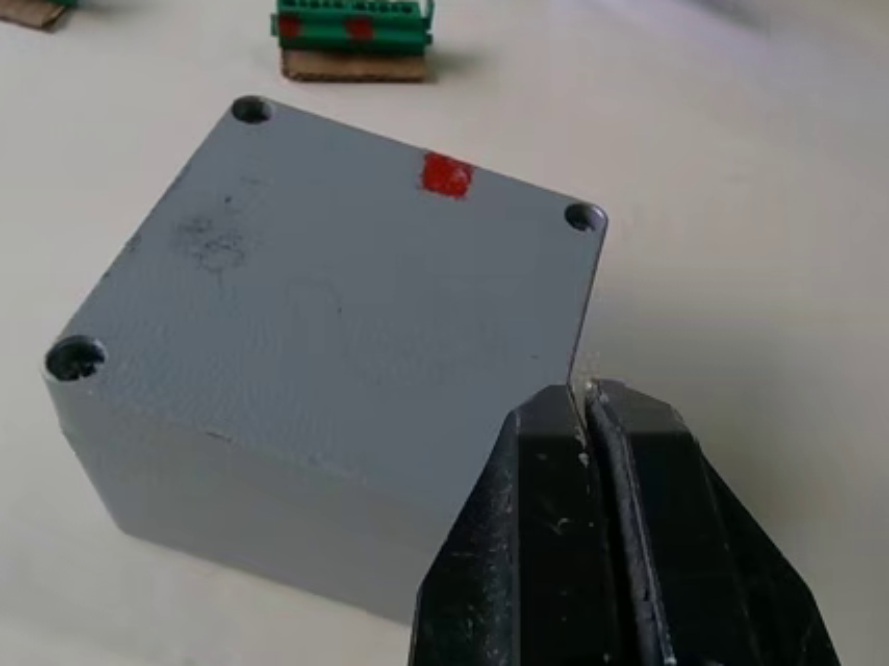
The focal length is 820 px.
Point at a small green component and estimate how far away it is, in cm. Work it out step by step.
Location: (307, 19)
Edge pixels: (271, 21), (429, 26)
Apparent size = √((429 - 271)² + (26 - 21)²) = 158 px
True size ≈ 4.7 cm
Distance = focal length × true size / apparent size = 820 × 4.7 / 158 = 24.4 cm
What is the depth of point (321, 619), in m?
0.163
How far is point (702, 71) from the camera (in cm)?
29.2
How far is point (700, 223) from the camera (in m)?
0.249
